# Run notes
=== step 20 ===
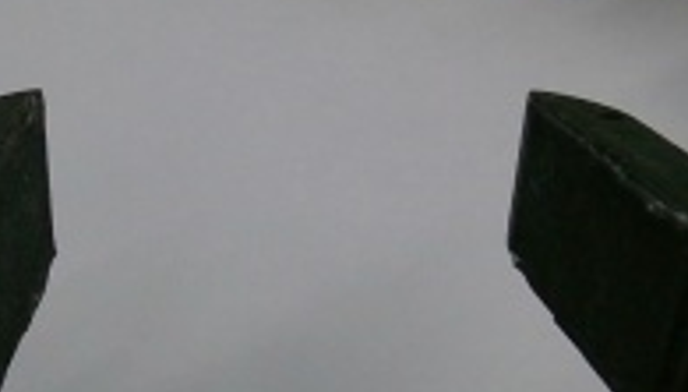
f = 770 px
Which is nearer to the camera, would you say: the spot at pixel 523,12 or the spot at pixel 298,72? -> It looks like the spot at pixel 298,72 is nearer.
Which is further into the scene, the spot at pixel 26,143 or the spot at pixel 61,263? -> It's the spot at pixel 61,263.
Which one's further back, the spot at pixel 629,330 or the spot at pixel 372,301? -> That would be the spot at pixel 372,301.
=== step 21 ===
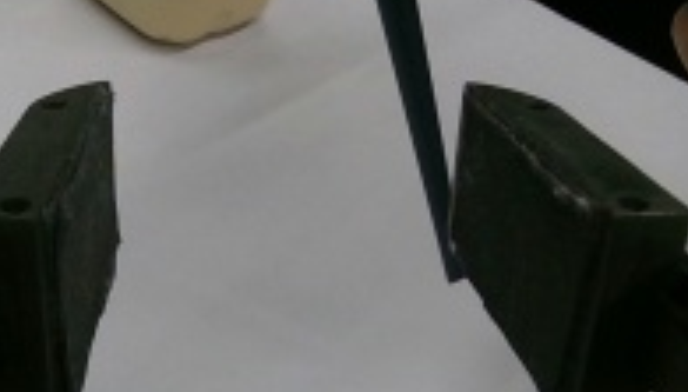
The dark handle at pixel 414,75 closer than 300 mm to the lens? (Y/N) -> Y
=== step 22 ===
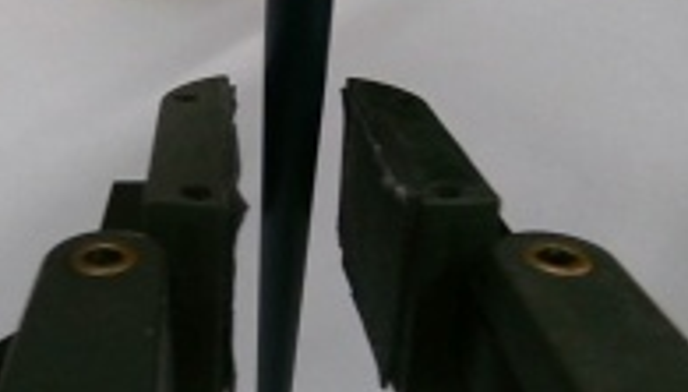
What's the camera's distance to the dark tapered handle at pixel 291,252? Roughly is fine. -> 102 mm from the camera.
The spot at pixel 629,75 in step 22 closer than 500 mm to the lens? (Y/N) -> Y
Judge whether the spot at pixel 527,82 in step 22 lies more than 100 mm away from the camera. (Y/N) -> Y
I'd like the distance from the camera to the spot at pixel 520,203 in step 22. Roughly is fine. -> Roughly 272 mm.
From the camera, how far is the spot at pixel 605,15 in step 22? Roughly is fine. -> I'd estimate 374 mm.
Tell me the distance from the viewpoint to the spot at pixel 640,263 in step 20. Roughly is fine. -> Approximately 86 mm.
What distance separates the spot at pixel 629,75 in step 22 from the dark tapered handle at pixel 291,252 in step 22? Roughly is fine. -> About 283 mm, straight-line.
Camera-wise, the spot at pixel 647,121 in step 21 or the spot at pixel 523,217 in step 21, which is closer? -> That's the spot at pixel 523,217 in step 21.
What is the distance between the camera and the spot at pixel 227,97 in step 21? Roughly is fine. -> Roughly 329 mm from the viewpoint.
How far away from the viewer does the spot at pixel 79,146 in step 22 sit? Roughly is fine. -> Maybe 229 mm.
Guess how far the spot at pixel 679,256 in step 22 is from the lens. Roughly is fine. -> Maybe 279 mm.
